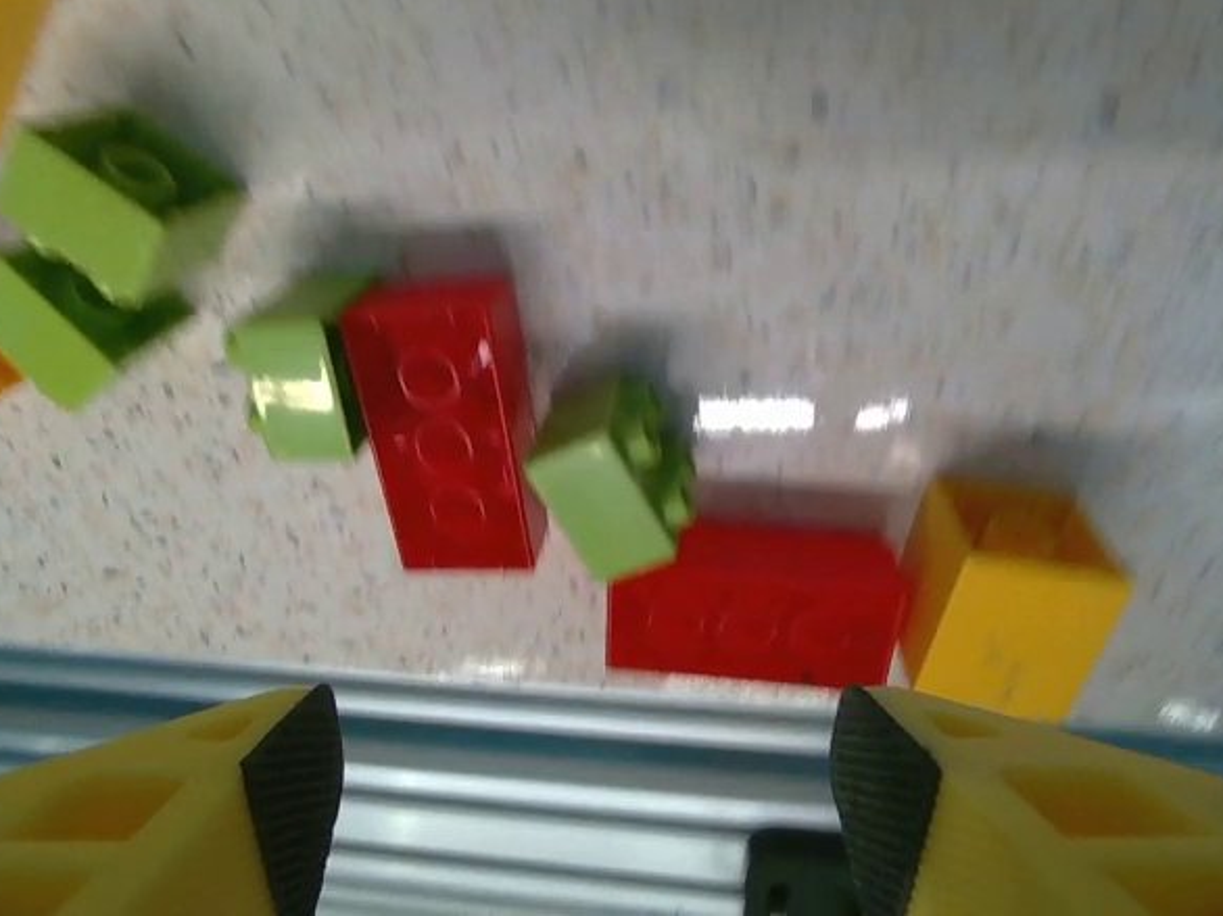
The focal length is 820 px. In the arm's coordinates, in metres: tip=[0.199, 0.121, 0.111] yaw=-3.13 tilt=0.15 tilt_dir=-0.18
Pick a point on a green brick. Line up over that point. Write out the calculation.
Green brick: at (612, 474)
Where the gripper would land: (637, 439)
Gap right in the image ~ -0.004 m
Gap up in the image ~ -0.006 m
Image right, in the arm's axes = (cos(yaw), sin(yaw)) = (cos(-3.13), sin(-3.13)) = (-1.000, -0.012)
Image up, in the arm's axes = (-sin(yaw), cos(yaw)) = (0.012, -1.000)
Move = gap right * image right + gap up * image up = -0.004 * (-1.000, -0.012) + (-0.006) * (0.012, -1.000) = (0.004, 0.006) m
Goal = tip + move = (0.199, 0.121) + (0.004, 0.006) = (0.203, 0.127) m
Length of the move = sqrt(0.004**2 + 0.006**2) = 0.007 m
Lined up before the move (within 0.02 m)? 0.007 < 0.02, so yes
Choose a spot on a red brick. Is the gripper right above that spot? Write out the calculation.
Red brick: at (462, 416)
Where the gripper would land: (637, 439)
Gap right in the image ~ -0.037 m
Gap up in the image ~ 0.001 m
Image right, in the arm's axes = (cos(yaw), sin(yaw)) = (cos(-3.13), sin(-3.13)) = (-1.000, -0.012)
Image up, in the arm's axes = (-sin(yaw), cos(yaw)) = (0.012, -1.000)
Move = gap right * image right + gap up * image up = -0.037 * (-1.000, -0.012) + 0.001 * (0.012, -1.000) = (0.037, -0.001) m
Goal = tip + move = (0.199, 0.121) + (0.037, -0.001) = (0.236, 0.120) m
Length of the move = sqrt(0.037**2 + (-0.001)**2) = 0.037 m
Lined up (within 0.02 m)? 0.037 >= 0.02, so no
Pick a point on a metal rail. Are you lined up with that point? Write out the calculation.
Metal rail: at (529, 687)
Where the gripper would land: (637, 439)
Gap right in the image ~ -0.032 m
Gap up in the image ~ -0.098 m
Image right, in the arm's axes = (cos(yaw), sin(yaw)) = (cos(-3.13), sin(-3.13)) = (-1.000, -0.012)
Image up, in the arm's axes = (-sin(yaw), cos(yaw)) = (0.012, -1.000)
Move = gap right * image right + gap up * image up = -0.032 * (-1.000, -0.012) + (-0.098) * (0.012, -1.000) = (0.031, 0.098) m
Goal = tip + move = (0.199, 0.121) + (0.031, 0.098) = (0.230, 0.219) m
Length of the move = sqrt(0.031**2 + 0.098**2) = 0.103 m
Lined up (within 0.02 m)? 0.103 >= 0.02, so no
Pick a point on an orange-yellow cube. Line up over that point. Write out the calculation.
Orange-yellow cube: at (1009, 593)
Where the gripper would land: (637, 439)
Gap right in the image ~ 0.074 m
Gap up in the image ~ -0.027 m
Image right, in the arm's axes = (cos(yaw), sin(yaw)) = (cos(-3.13), sin(-3.13)) = (-1.000, -0.012)
Image up, in the arm's axes = (-sin(yaw), cos(yaw)) = (0.012, -1.000)
Move = gap right * image right + gap up * image up = 0.074 * (-1.000, -0.012) + (-0.027) * (0.012, -1.000) = (-0.074, 0.026) m
Goal = tip + move = (0.199, 0.121) + (-0.074, 0.026) = (0.125, 0.147) m
Length of the move = sqrt((-0.074)**2 + 0.026**2) = 0.078 m
Lined up before the move (within 0.02 m)? 0.078 >= 0.02, so no
